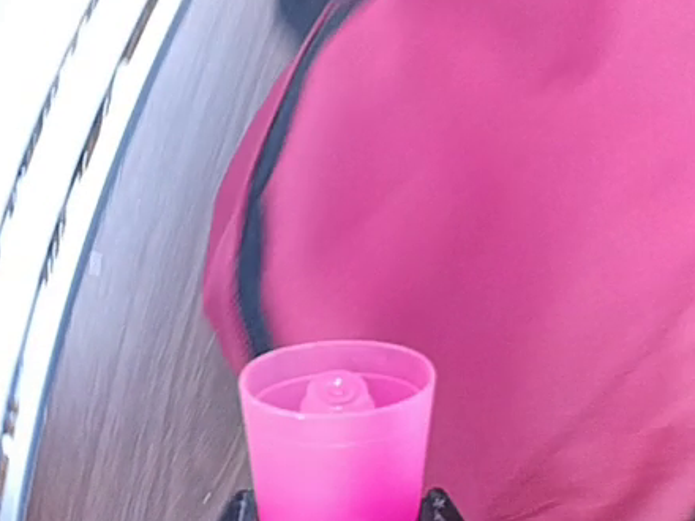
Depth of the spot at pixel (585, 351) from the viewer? About 0.185 meters
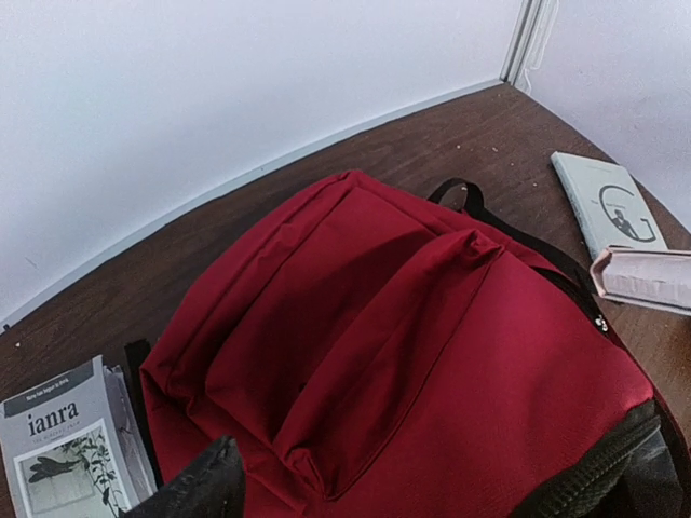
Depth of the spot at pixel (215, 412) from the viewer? About 0.255 meters
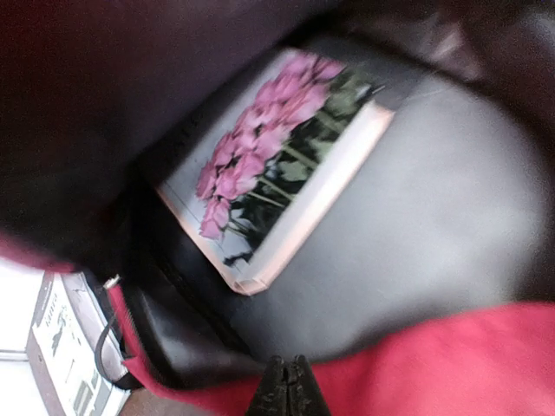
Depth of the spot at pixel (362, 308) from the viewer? About 0.180 meters
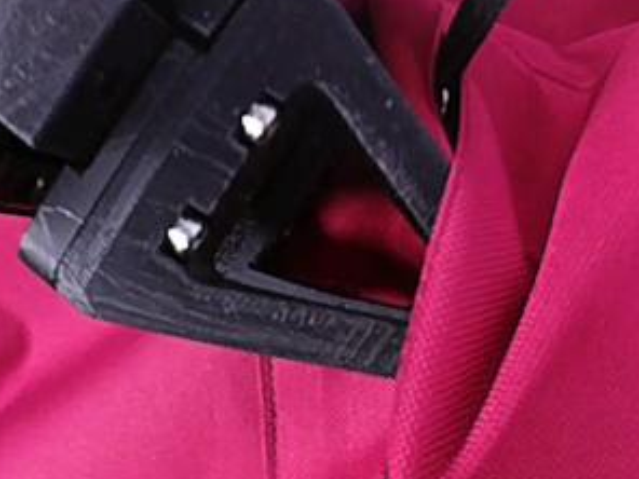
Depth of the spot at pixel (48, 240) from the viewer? About 0.112 meters
